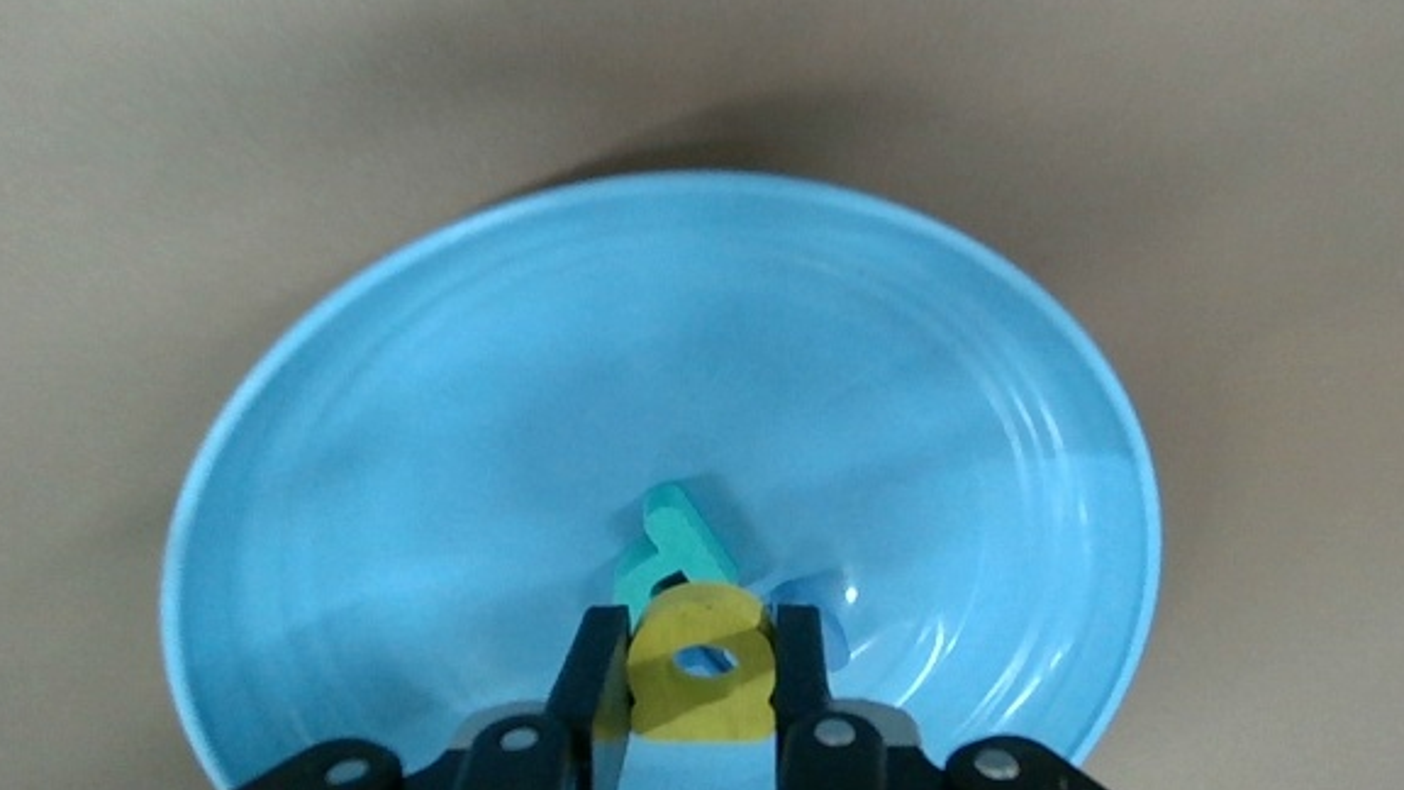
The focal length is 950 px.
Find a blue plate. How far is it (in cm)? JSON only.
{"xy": [893, 427], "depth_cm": 19.9}
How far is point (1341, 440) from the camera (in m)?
0.229
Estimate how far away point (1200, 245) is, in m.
0.204
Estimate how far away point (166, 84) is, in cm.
16.3
